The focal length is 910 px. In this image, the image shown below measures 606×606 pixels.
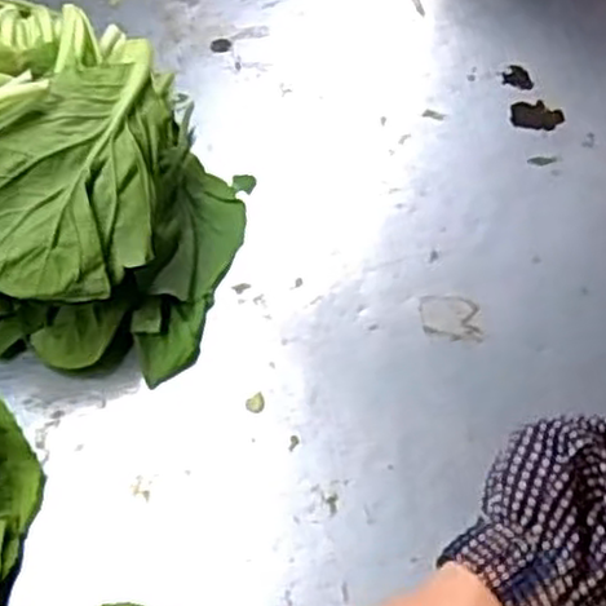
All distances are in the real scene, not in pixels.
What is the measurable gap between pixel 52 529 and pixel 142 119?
23.2 centimetres

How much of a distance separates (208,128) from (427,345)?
0.731 ft

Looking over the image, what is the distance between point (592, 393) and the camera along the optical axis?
0.522 meters

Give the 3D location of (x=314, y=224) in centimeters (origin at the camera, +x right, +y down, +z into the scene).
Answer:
(0.8, -5.2, 59.3)

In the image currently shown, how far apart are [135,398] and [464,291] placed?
0.206m

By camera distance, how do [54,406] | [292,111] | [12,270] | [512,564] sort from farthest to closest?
1. [292,111]
2. [54,406]
3. [12,270]
4. [512,564]

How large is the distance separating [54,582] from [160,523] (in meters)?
0.058

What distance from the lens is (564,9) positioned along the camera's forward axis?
703mm

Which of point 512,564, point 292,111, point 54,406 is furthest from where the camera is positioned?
point 292,111

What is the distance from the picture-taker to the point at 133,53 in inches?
22.27

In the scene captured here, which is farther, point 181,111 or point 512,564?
point 181,111

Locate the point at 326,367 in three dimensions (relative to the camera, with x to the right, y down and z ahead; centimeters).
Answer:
(1.4, 3.6, 54.0)

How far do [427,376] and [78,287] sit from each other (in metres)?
0.202

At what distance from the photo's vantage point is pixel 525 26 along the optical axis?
2.272ft

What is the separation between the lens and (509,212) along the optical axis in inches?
23.41

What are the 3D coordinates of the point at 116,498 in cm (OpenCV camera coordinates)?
(-9.8, 10.1, 49.9)

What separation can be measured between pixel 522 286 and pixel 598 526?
260mm

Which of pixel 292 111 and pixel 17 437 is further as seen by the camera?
pixel 292 111

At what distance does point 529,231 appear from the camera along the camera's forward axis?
586 mm

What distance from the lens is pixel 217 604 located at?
1.550 ft

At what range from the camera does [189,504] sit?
1.632 ft

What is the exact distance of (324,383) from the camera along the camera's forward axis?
1.753ft
